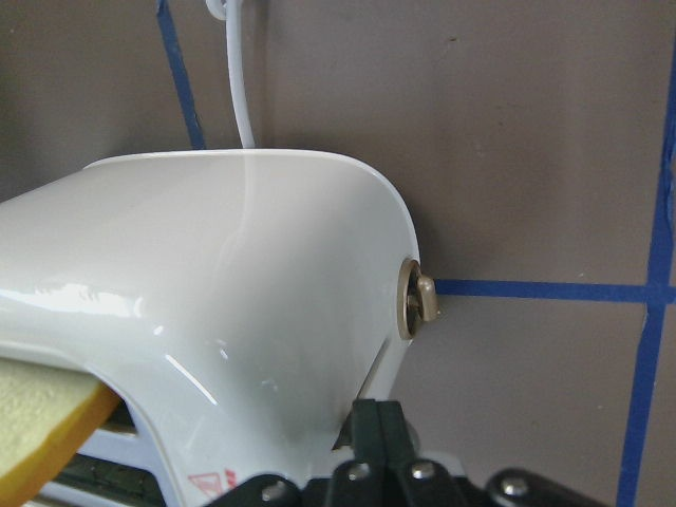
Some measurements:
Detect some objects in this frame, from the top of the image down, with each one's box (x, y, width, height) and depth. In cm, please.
white toaster: [0, 150, 436, 357]; 14.5 cm
bread slice: [0, 358, 120, 149]; 15.2 cm

